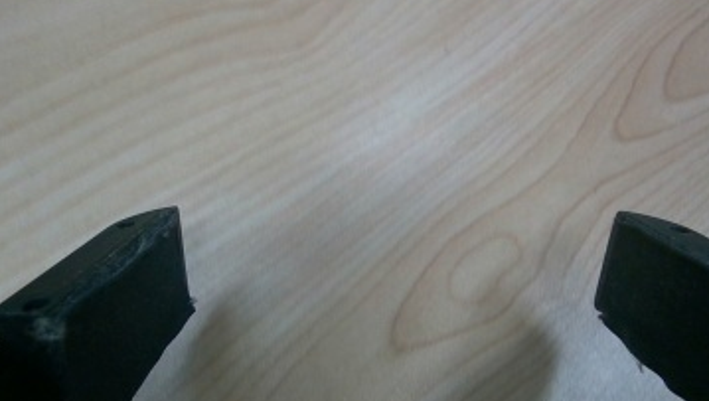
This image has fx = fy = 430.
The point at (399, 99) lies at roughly 142 millimetres from the camera.
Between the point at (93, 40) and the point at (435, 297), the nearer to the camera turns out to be the point at (435, 297).
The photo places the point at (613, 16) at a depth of 166 millimetres.
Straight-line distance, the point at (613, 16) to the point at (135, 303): 188 millimetres.
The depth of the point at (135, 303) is 70 millimetres.
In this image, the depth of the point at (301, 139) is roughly 132 millimetres.
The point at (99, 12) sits 155 millimetres from the camera.
